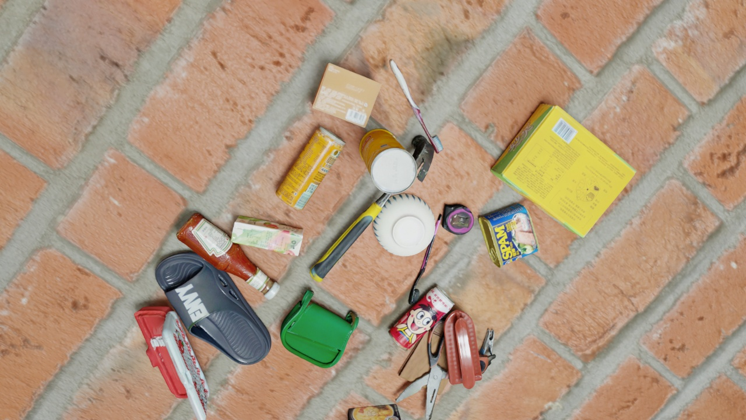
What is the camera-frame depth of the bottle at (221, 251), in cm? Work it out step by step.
Opposite edges: (185, 223), (276, 292)
Actual span parallel to the image plane: about 20.8 cm
Apparent span = sqrt((276 - 185)^2 + (292 - 223)^2) = 114 px
Focal length: about 530 px
Depth = focal length * actual span / apparent span = 530 * 20.8 / 114 = 96.7 cm
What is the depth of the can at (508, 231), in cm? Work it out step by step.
Opposite edges: (499, 209), (517, 259)
Actual span parallel to the image plane: about 10.1 cm
Apparent span = sqrt((517 - 499)^2 + (259 - 209)^2) = 53 px
Depth = focal length * actual span / apparent span = 530 * 10.1 / 53 = 101.0 cm
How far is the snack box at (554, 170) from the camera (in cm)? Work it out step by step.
Opposite edges: (517, 133), (610, 205)
Actual span parallel to the image plane: about 21.7 cm
Apparent span = sqrt((610 - 517)^2 + (205 - 133)^2) = 118 px
Depth = focal length * actual span / apparent span = 530 * 21.7 / 118 = 97.5 cm
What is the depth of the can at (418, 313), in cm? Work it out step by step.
Opposite edges: (396, 342), (446, 294)
Actual span parallel to the image plane: about 13.3 cm
Apparent span = sqrt((446 - 396)^2 + (342 - 294)^2) = 69 px
Depth = focal length * actual span / apparent span = 530 * 13.3 / 69 = 102.2 cm
